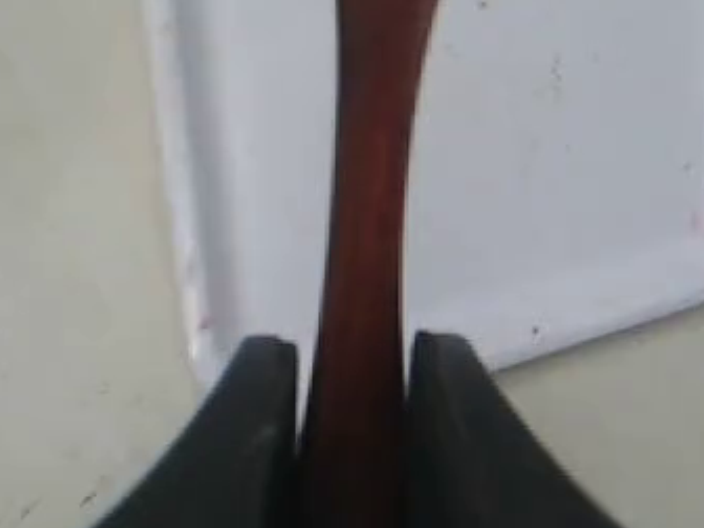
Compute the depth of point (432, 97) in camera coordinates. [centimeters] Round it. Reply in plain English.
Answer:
Approximately 27 centimetres.
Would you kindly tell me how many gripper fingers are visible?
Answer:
Two gripper fingers are visible.
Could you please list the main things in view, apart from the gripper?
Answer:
Long reddish-brown object, white tray-like item, pale surface
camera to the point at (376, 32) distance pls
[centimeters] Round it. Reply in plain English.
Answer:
About 9 centimetres.
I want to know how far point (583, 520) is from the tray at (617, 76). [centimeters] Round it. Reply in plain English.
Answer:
Somewhere around 24 centimetres.
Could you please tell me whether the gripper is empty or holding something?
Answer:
Holding something
